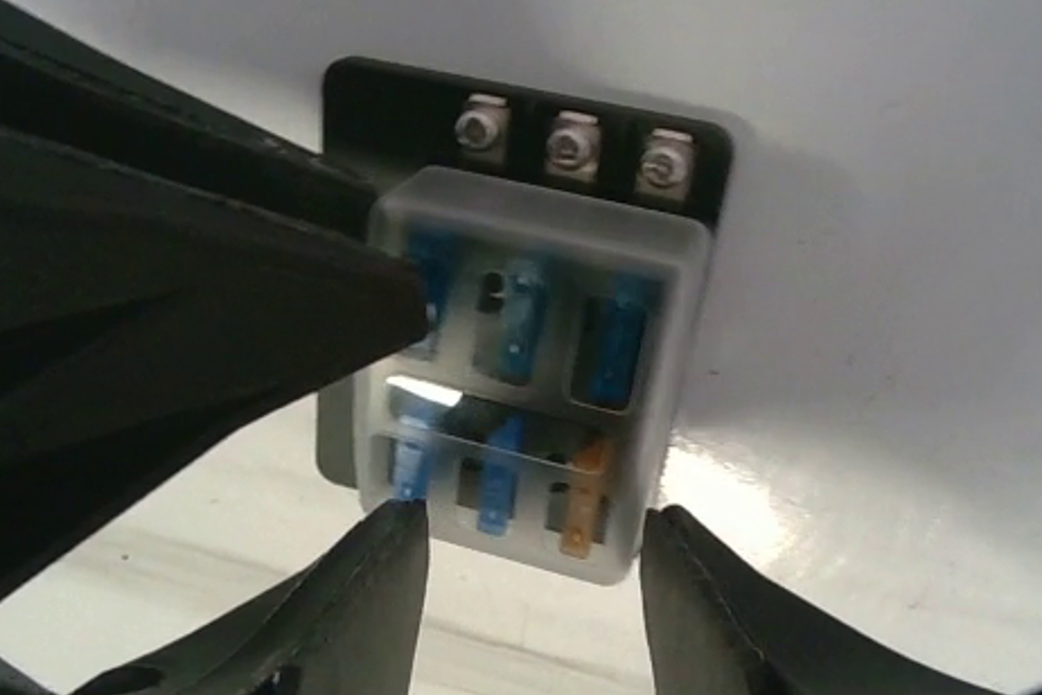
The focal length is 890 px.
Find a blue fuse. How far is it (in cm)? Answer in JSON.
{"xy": [625, 312], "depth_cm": 12.9}
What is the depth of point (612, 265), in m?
0.127
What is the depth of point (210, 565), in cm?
21.6
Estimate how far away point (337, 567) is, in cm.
10.8
